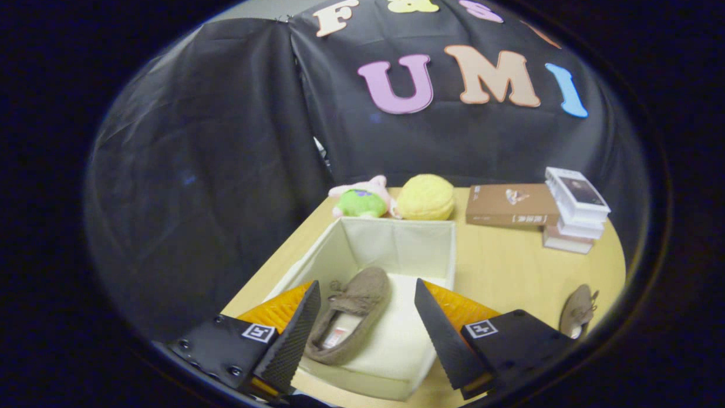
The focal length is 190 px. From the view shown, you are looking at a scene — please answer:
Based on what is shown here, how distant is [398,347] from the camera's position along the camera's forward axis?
232mm

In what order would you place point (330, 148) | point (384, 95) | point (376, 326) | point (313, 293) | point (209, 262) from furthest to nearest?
1. point (330, 148)
2. point (384, 95)
3. point (209, 262)
4. point (376, 326)
5. point (313, 293)

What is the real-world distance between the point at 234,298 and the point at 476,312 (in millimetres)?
599

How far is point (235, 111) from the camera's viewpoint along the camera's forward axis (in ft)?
1.581

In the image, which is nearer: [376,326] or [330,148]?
[376,326]

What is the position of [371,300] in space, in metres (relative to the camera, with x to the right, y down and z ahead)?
(0.013, 0.182, 0.279)

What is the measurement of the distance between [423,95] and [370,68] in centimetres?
27.3

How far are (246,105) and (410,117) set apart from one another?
646 mm

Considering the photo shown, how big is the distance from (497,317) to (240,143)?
0.733 meters

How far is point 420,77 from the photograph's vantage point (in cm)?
57.7

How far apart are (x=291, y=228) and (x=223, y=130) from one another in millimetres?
496

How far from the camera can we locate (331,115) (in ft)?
2.728

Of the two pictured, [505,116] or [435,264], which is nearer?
[435,264]

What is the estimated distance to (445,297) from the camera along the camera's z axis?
105 mm

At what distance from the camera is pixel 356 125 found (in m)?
0.824

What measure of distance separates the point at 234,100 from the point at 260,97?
0.409 feet

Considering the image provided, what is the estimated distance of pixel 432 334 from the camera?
0.085m

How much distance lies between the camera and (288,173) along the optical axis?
2.423 feet

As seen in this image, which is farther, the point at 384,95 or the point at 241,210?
the point at 384,95

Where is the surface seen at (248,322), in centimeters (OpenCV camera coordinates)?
(-5.7, 6.6, 6.4)

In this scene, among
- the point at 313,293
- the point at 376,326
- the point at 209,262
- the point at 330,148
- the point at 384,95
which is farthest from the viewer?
the point at 330,148

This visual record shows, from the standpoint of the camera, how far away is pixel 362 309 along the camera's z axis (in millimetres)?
265

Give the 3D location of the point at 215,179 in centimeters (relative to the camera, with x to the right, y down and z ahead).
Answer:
(-44.1, -8.7, 45.1)
